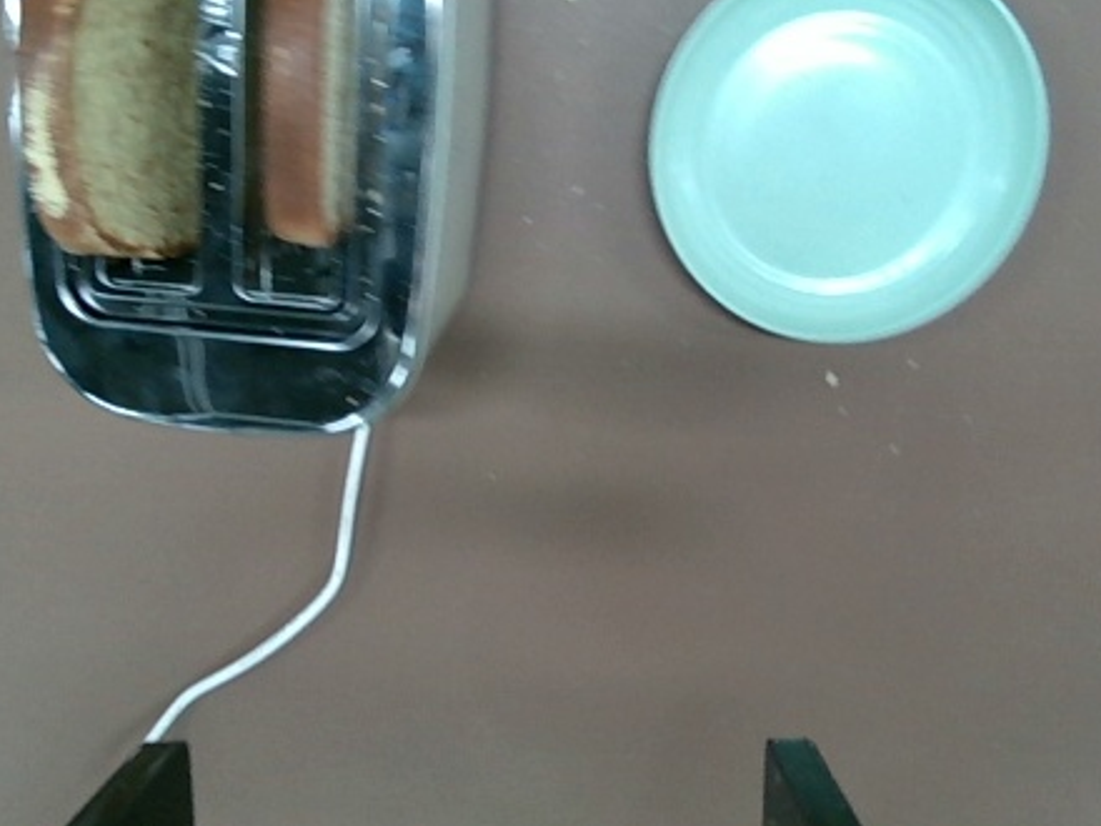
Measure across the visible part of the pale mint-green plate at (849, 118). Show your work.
Actual size ≈ 19.9 cm
Edge pixels: (651, 141), (1047, 141)
Size in the image = 1047 - 651 = 396 px
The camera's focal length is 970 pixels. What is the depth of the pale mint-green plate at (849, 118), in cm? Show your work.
Depth = focal length · actual size / size in the image = 970 · 19.9 / 396 = 48.7 cm
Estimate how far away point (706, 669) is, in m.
0.605
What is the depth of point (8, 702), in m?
0.629
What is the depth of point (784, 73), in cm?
49.5
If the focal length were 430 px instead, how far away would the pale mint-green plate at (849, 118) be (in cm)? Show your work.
Depth = focal length · actual size / size in the image = 430 · 19.9 / 396 = 21.6 cm
